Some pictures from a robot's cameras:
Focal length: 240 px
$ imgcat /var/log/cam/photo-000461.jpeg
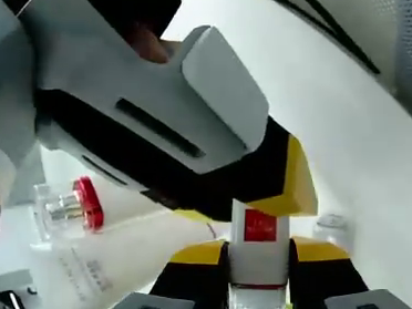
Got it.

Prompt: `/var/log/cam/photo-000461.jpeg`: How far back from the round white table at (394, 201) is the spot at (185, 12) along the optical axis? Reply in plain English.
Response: The offset in depth of the spot at (185, 12) relative to the round white table at (394, 201) is 117 millimeters.

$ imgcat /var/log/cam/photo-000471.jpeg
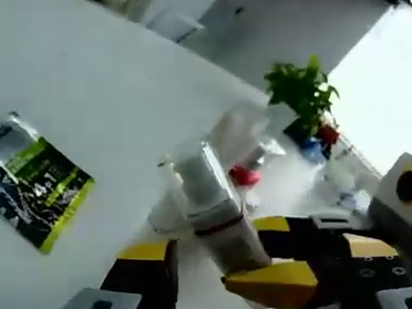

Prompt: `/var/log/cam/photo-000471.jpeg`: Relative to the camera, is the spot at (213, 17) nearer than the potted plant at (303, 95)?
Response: No.

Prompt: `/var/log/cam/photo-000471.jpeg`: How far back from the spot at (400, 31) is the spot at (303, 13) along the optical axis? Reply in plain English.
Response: Relative to the spot at (400, 31), the spot at (303, 13) is further back by 694 millimeters.

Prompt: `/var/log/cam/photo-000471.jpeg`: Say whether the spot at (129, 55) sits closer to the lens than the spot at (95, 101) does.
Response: No.

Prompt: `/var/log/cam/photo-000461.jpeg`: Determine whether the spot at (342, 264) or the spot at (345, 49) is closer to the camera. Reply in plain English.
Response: Looking at the spot at (342, 264) and the spot at (345, 49), what sits nearer the lens is the spot at (342, 264).

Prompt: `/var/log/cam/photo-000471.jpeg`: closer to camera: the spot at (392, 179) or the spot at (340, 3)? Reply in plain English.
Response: For the spot at (392, 179) versus the spot at (340, 3), closer to the camera is the spot at (392, 179).

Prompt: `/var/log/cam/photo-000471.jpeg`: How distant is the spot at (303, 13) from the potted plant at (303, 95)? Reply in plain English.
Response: The actual distance between the potted plant at (303, 95) and the spot at (303, 13) is close to 2215 millimeters.

